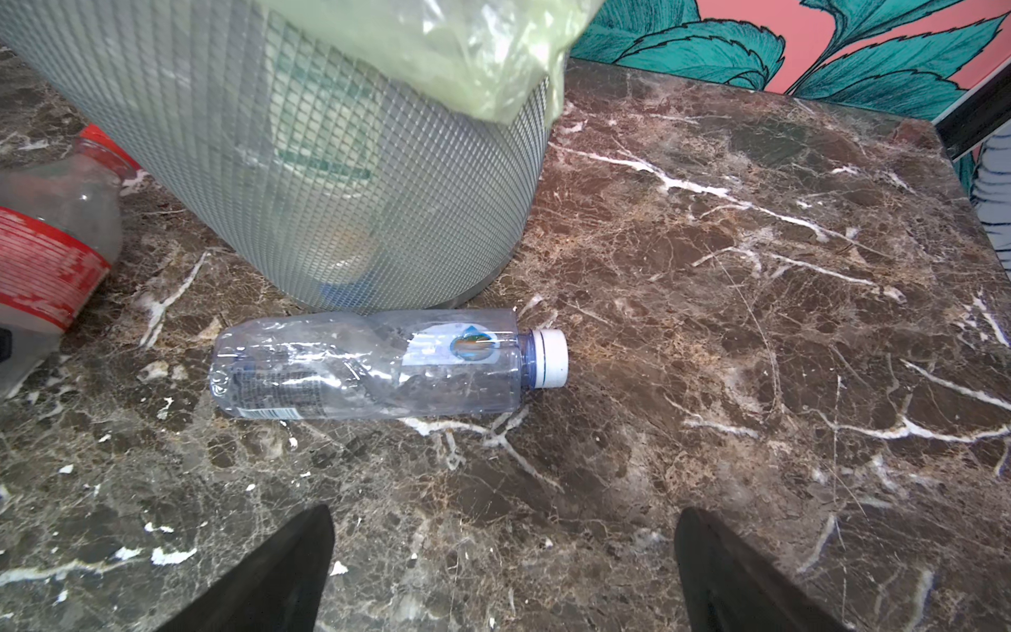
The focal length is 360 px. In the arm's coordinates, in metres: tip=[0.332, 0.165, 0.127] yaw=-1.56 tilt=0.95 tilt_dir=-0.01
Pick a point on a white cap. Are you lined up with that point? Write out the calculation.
White cap: at (549, 338)
Going straight down, the gripper lands at: (490, 527)
Error right in the image ≈ 0.031 m
Error up in the image ≈ 0.086 m
Image right, in the arm's axes = (cos(yaw), sin(yaw)) = (cos(-1.56), sin(-1.56)) = (0.011, -1.000)
Image up, in the arm's axes = (-sin(yaw), cos(yaw)) = (1.000, 0.011)
Move = error right × image right + error up × image up = 0.031 × (0.011, -1.000) + 0.086 × (1.000, 0.011) = (0.086, -0.030) m
New position = tip + move = (0.332, 0.165) + (0.086, -0.030) = (0.418, 0.135) m
Distance to move = √(0.086² + (-0.030)²) = 0.091 m
Lined up (within 0.02 m)? 0.091 ≥ 0.02, so no
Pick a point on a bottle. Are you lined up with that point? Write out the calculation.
Bottle: at (419, 363)
Going straight down, the gripper lands at: (490, 527)
Error right in the image ≈ -0.037 m
Error up in the image ≈ 0.068 m
Image right, in the arm's axes = (cos(yaw), sin(yaw)) = (cos(-1.56), sin(-1.56)) = (0.011, -1.000)
Image up, in the arm's axes = (-sin(yaw), cos(yaw)) = (1.000, 0.011)
Move = error right × image right + error up × image up = -0.037 × (0.011, -1.000) + 0.068 × (1.000, 0.011) = (0.068, 0.038) m
New position = tip + move = (0.332, 0.165) + (0.068, 0.038) = (0.400, 0.203) m
Distance to move = √(0.068² + 0.038²) = 0.078 m
Lined up (within 0.02 m)? 0.078 ≥ 0.02, so no
